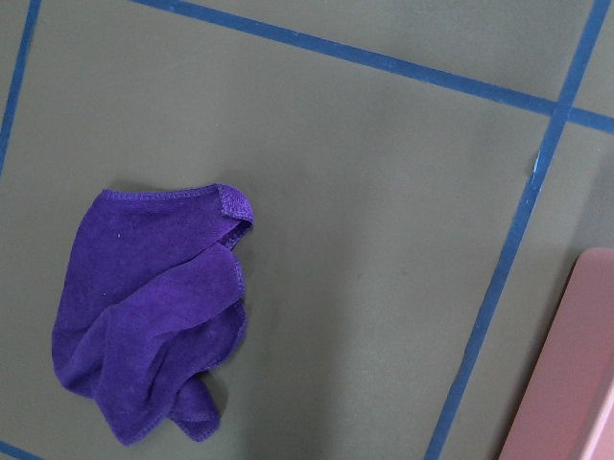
### Depth of point [548, 239] from the viewer?
30.5 centimetres.

### Not the pixel distance, the real one: how far is point [560, 79] from point [99, 264]?
35.3 centimetres.

### how far apart point [548, 239] and point [375, 333]
13.7 centimetres.

### What is the depth value of point [382, 82]?
31.2 centimetres.

### Can you tell if point [56, 18] is closer to the camera than point [560, 79]?
No.

